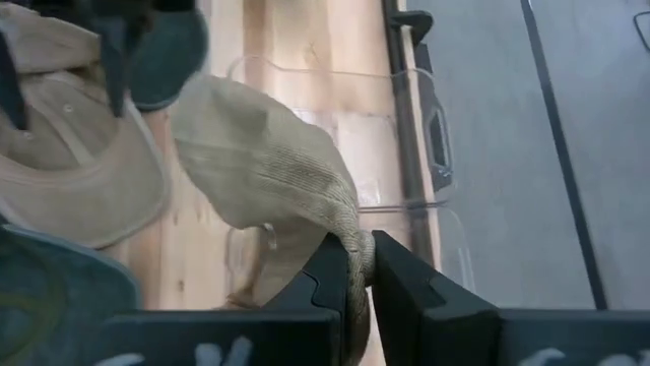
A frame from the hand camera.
- At which pixel can you see any hat, and how far away, in centimetres?
- x=270, y=167, 11 cm
- How far into the scene is the spot at x=68, y=264, counting from the camera? Round it. Reply in plain English.
- Seen from the camera, the spot at x=68, y=264 lies at a depth of 33 cm.
- how far between the spot at x=524, y=334 and the spot at x=358, y=92
Round it. Reply in plain English.
- Going straight from the spot at x=524, y=334 to the spot at x=358, y=92 covers 49 cm.
